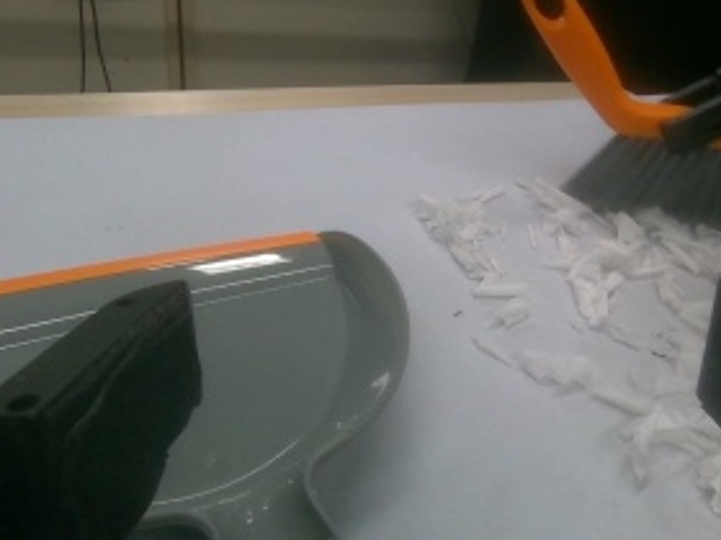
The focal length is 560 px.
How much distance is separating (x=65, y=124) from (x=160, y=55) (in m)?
1.142

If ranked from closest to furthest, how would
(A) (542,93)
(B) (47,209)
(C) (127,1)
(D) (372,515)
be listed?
(D) (372,515) < (B) (47,209) < (A) (542,93) < (C) (127,1)

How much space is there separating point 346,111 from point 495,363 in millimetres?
273

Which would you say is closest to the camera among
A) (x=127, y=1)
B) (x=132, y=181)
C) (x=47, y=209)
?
(x=47, y=209)

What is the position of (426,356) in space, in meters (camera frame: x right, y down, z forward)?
(0.028, 0.037, 0.238)

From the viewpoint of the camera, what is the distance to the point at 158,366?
0.260ft

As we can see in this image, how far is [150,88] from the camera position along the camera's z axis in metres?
1.407

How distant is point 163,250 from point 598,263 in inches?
9.28

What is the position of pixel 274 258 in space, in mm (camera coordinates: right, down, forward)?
(-40, -6, 268)

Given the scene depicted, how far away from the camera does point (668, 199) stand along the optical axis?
0.387 metres

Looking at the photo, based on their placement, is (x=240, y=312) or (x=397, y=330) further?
(x=240, y=312)

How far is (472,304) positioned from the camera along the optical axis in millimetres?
270

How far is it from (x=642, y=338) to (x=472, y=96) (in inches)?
15.78

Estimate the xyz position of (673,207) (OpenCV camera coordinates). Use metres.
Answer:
(0.222, -0.045, 0.383)

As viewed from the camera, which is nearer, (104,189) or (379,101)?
(104,189)

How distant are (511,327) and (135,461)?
212 millimetres

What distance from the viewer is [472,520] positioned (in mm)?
179

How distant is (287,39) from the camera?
1511 mm

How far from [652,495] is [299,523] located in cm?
13.4

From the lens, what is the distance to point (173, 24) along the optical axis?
1.348 m

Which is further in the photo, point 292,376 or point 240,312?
point 240,312

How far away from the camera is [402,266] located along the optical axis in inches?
11.34

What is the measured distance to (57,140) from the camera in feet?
1.128
